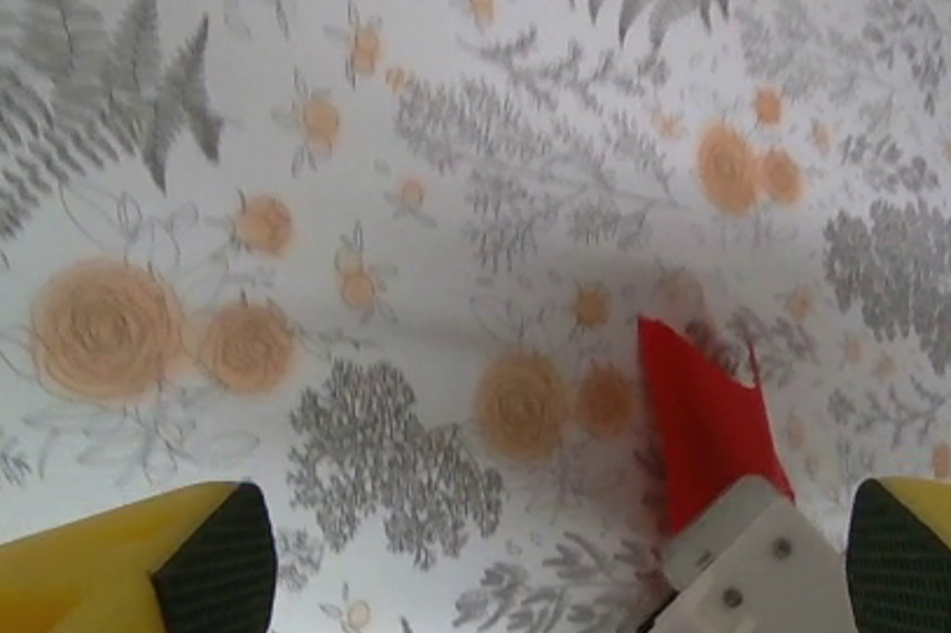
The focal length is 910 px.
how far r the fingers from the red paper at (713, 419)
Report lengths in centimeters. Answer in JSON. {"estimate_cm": 30.7}
